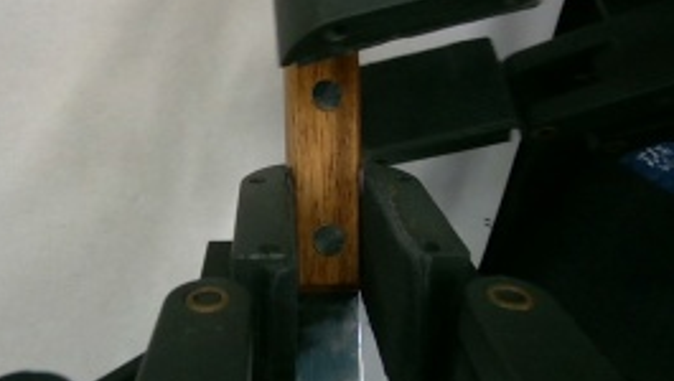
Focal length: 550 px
Could you estimate how far the spot at [54, 110] is from the camera? Answer in a sentence.
The spot at [54, 110] sits 5.8 in from the camera.
From the camera, how far is the spot at [6, 49]? Answer in a sentence.
From the look of it, the spot at [6, 49] is 5.7 in from the camera.
Depth reading at the spot at [492, 242]? Answer in a sentence.
The range from the camera to the spot at [492, 242] is 7.2 in.
Need the farther of the spot at [105, 349] and the spot at [647, 212] from the camera. Answer in a sentence.
Of the spot at [105, 349] and the spot at [647, 212], the camera is farther from the spot at [647, 212].
Let me know the depth of the spot at [3, 31]. Answer in a sentence.
The spot at [3, 31] is at a depth of 5.7 in.
distance from camera to the spot at [146, 156]? Answer in a sentence.
Measured from the camera, the spot at [146, 156] is 6.0 in away.
